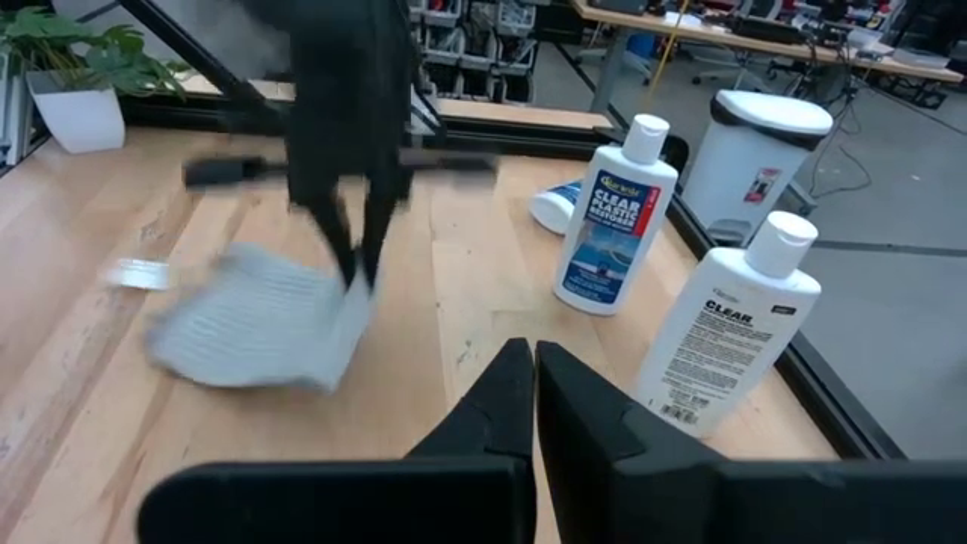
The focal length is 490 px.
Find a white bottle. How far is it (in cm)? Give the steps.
Position in the image: (747, 299)
Edges: (684, 286), (781, 350)
Apparent span = √((781 - 684)² + (350 - 286)²) = 116 px
True span ≈ 7.3 cm
Distance from the camera = focal length × true span / apparent span = 490 × 7.3 / 116 = 30.8 cm
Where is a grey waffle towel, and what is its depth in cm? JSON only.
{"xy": [266, 330], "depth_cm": 38.4}
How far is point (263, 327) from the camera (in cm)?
38.5
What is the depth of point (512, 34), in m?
2.18
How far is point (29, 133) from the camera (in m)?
0.52
